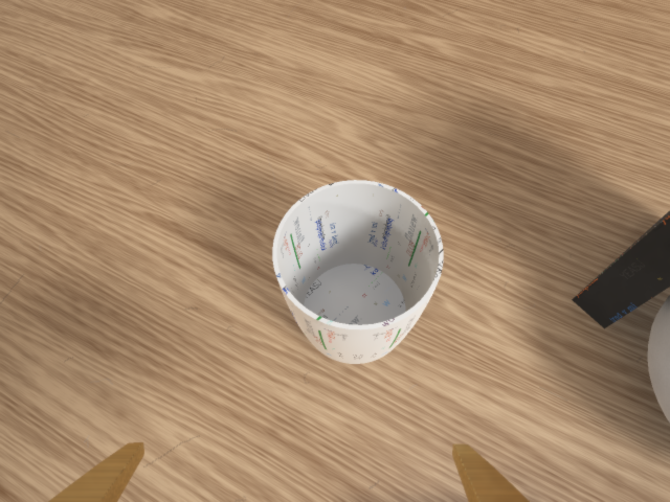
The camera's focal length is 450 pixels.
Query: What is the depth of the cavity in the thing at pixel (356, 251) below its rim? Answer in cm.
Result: approx. 6.9 cm
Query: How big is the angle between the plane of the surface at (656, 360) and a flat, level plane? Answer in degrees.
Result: approx. 80°
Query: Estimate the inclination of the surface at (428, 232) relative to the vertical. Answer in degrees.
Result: approx. 2°
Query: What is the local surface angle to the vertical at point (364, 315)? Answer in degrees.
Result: approx. 90°
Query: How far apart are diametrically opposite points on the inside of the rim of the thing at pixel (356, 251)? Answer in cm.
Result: approx. 6.7 cm
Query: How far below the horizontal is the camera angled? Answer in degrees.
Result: approx. 61°
